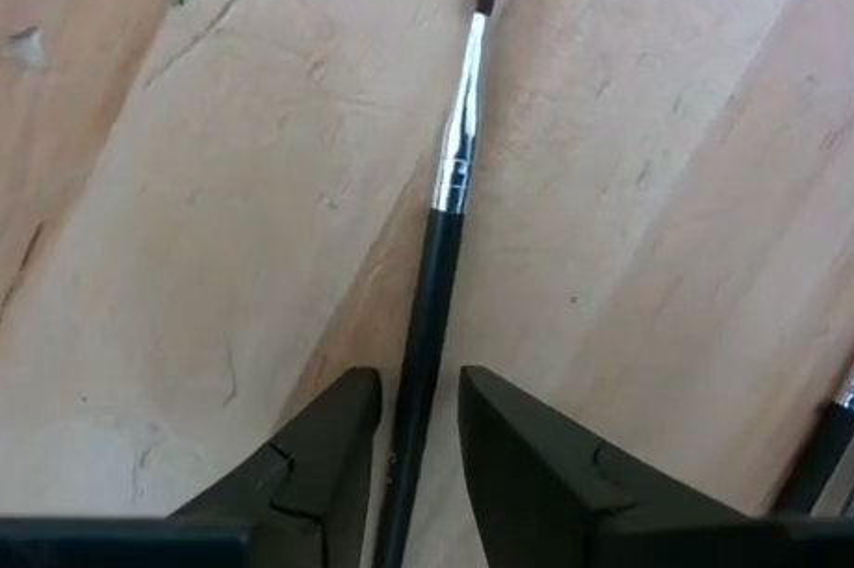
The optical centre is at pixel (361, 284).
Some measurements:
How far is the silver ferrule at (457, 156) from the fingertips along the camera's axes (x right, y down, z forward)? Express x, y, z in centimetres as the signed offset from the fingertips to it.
(0.5, -3.9, -1.8)
